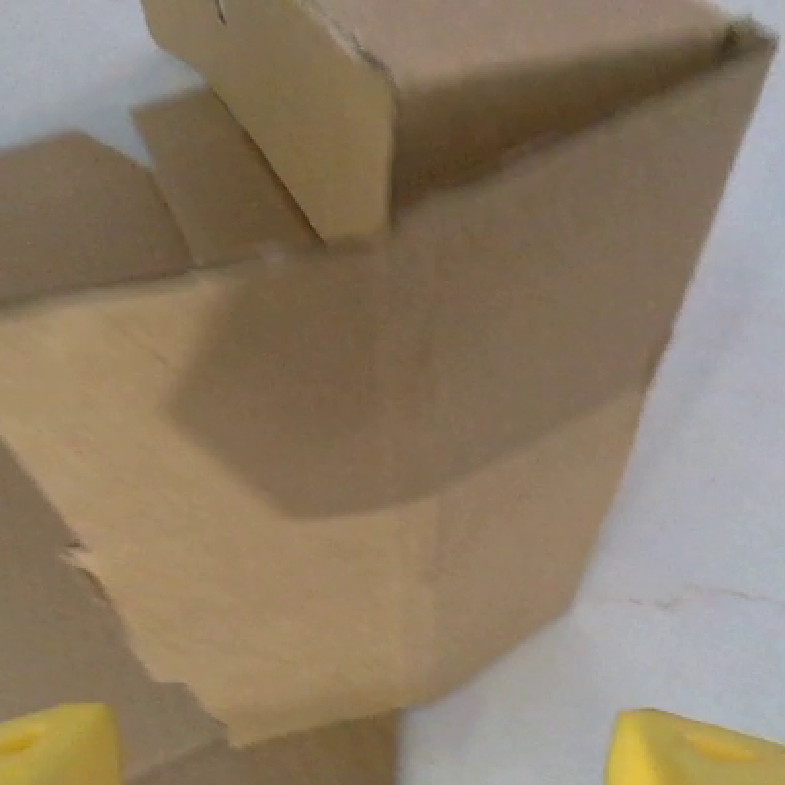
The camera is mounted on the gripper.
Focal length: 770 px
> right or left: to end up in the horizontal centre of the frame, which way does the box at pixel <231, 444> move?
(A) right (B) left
A
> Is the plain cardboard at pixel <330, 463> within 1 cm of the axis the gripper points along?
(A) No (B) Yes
A
